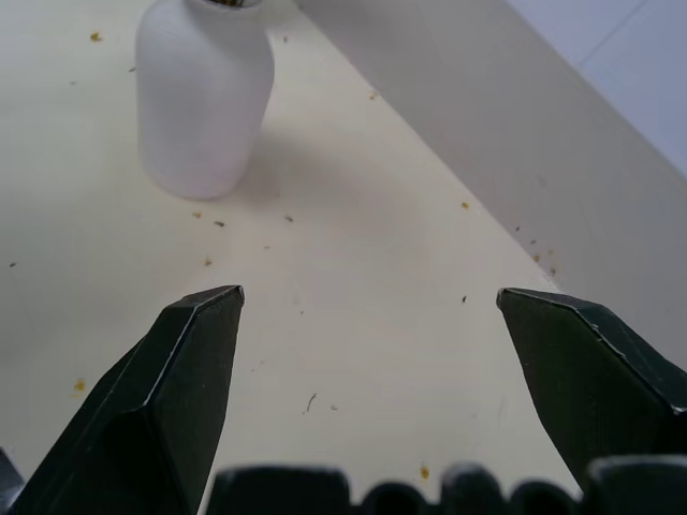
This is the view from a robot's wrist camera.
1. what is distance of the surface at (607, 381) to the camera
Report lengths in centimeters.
Looks like 6.7 cm.
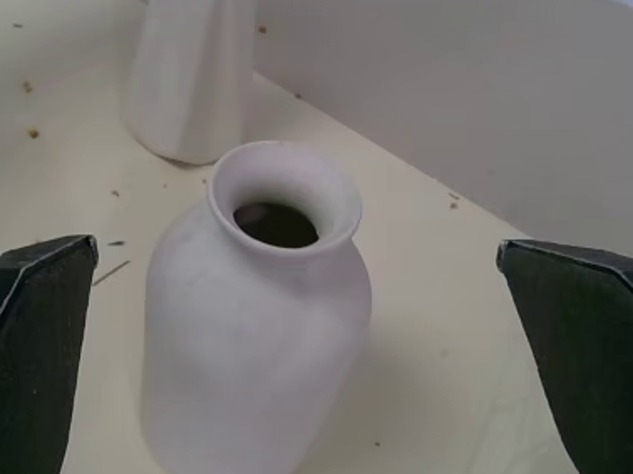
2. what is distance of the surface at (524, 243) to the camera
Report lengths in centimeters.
Looks like 10.3 cm.
